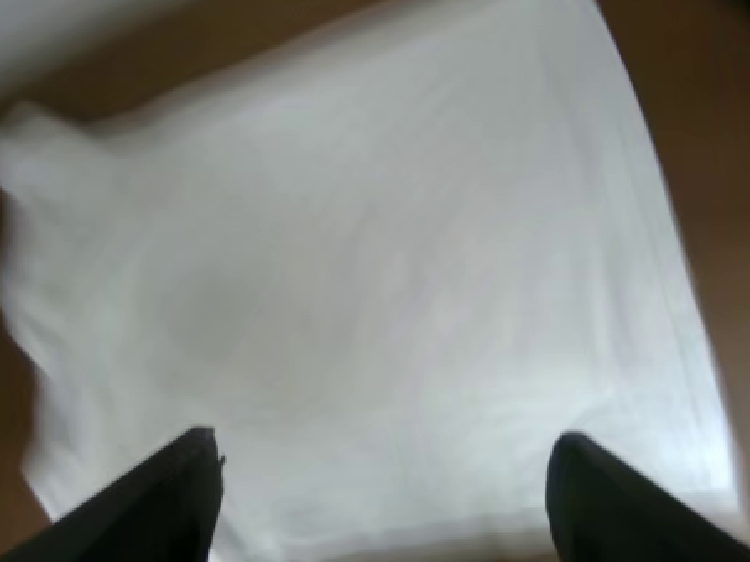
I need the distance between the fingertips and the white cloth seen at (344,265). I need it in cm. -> approximately 42.1 cm
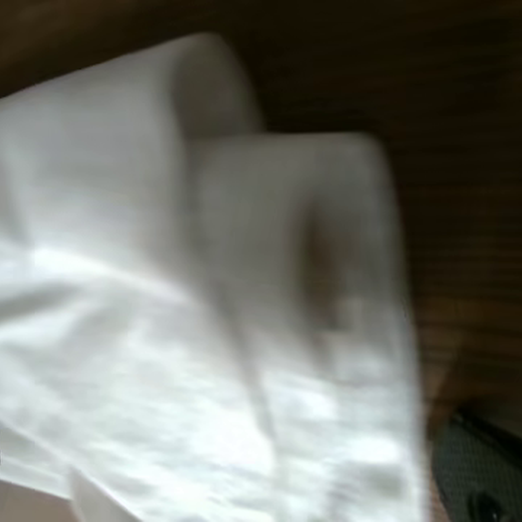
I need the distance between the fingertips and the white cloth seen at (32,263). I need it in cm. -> approximately 7.7 cm
